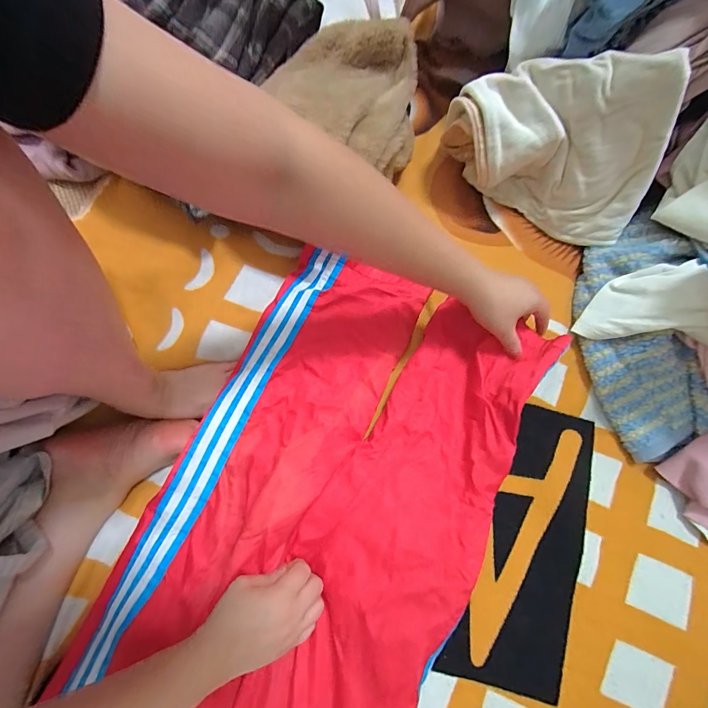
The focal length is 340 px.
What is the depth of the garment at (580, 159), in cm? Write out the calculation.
Endpoints: (441, 140), (669, 140)
True size ~ 28.0 cm
Size in the image = 669 - 441 = 228 px
Depth = focal length * true size / size in the image = 340 * 28.0 / 228 = 41.8 cm
